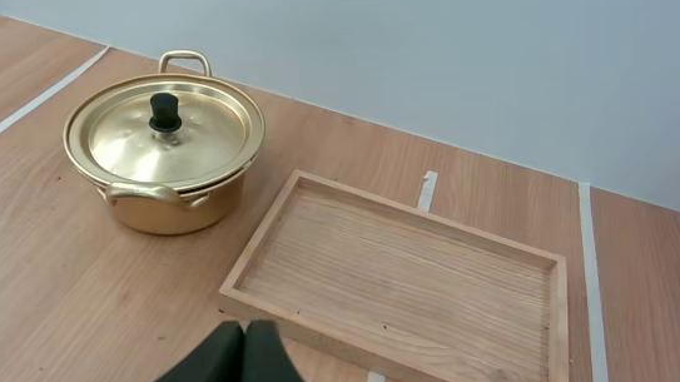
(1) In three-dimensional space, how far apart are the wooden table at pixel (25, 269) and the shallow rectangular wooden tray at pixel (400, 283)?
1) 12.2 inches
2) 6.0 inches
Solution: 1)
